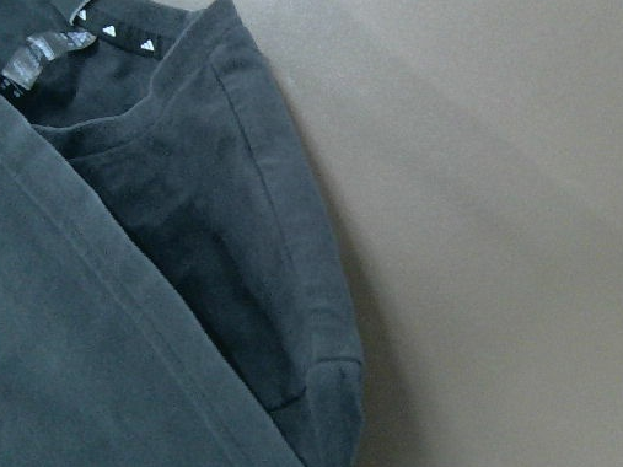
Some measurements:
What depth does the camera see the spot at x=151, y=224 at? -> 0.232 m
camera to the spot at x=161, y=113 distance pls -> 0.232 m
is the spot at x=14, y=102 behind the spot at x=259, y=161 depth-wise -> yes
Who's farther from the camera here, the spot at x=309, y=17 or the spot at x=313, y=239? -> the spot at x=309, y=17
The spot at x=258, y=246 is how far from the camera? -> 0.212 m
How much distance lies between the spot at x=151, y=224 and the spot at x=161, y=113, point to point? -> 0.046 m
